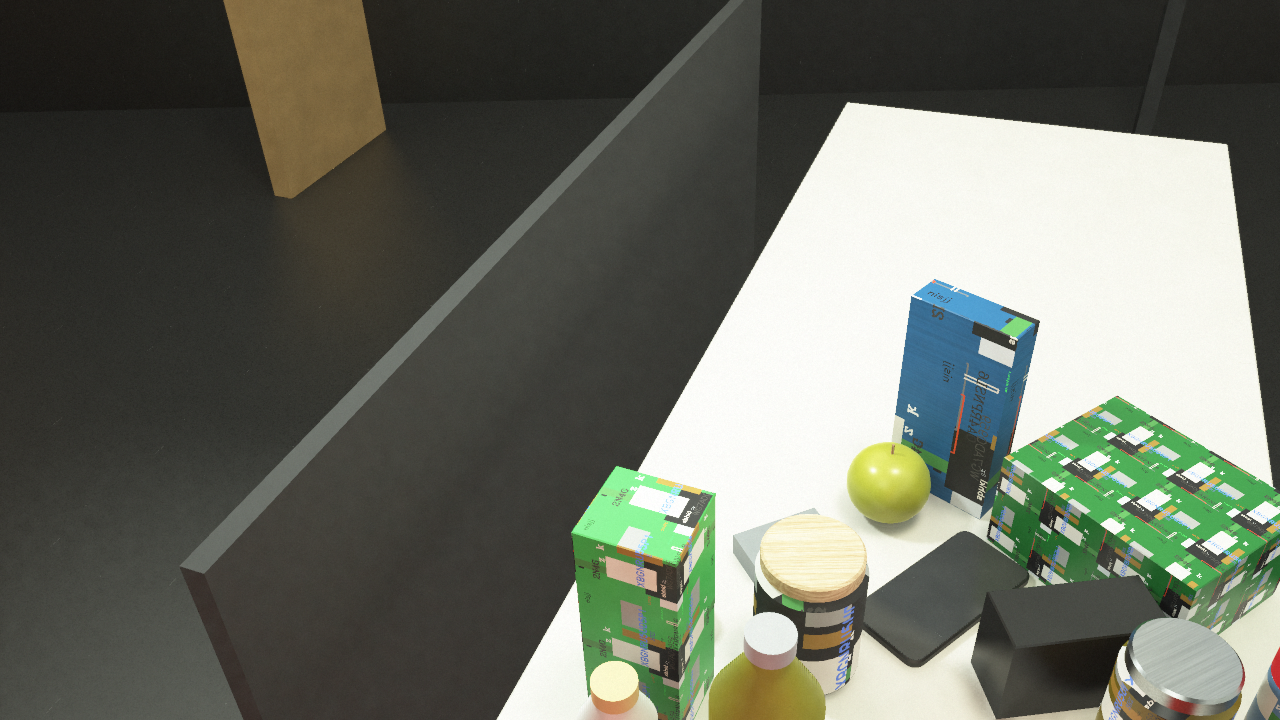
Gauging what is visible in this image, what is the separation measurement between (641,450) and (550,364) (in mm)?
403

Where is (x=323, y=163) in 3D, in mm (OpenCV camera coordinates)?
(-1015, -630, 3397)

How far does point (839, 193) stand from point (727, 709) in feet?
3.172

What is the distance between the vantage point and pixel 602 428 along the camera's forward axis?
1.341 m

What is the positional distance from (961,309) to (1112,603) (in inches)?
9.86

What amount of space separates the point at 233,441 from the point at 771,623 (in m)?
1.998

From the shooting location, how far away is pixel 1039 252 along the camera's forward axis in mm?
1304

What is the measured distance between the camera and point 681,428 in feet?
3.461

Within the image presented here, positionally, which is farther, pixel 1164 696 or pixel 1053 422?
pixel 1053 422

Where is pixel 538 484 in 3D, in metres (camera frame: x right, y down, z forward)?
(-0.113, 0.138, 1.176)

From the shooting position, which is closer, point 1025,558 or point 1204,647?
point 1204,647

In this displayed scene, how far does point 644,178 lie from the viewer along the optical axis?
4.313ft

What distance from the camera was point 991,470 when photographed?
2.973 ft

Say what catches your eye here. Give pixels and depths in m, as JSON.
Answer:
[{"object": "jar", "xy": [1174, 675], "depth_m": 0.657}]

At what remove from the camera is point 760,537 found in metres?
0.900

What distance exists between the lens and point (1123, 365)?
43.82 inches

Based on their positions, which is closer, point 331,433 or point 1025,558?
point 331,433

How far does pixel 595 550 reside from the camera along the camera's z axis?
0.675 meters
